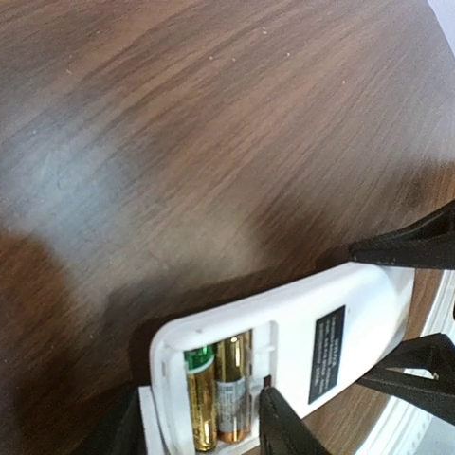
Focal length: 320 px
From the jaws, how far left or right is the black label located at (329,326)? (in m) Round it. Right 0.04 m
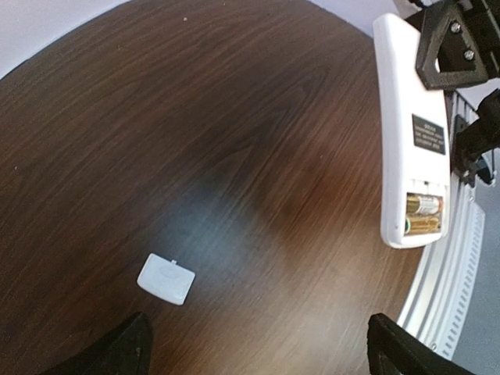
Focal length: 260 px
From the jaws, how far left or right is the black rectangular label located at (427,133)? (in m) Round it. Right 0.09 m
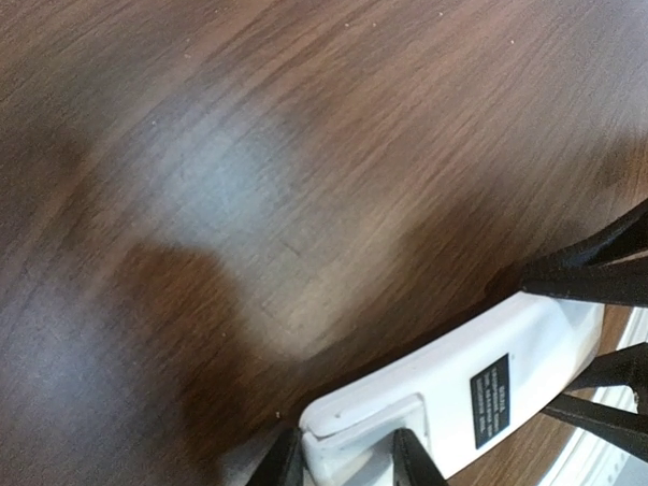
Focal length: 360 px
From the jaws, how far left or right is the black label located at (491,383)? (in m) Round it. Right 0.05 m
